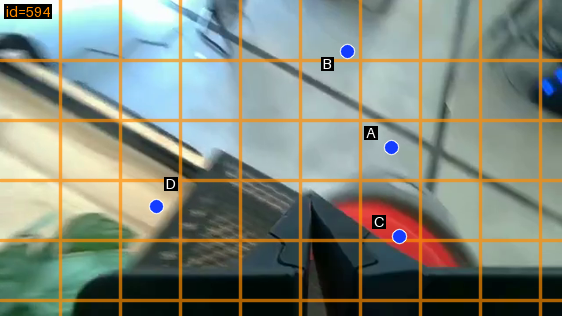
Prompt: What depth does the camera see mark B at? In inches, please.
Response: 84.5 in

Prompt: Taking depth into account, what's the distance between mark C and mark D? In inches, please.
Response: 13.0 in

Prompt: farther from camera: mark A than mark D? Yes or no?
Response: yes

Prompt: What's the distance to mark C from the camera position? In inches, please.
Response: 9.7 in

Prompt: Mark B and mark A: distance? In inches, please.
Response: 33.2 in

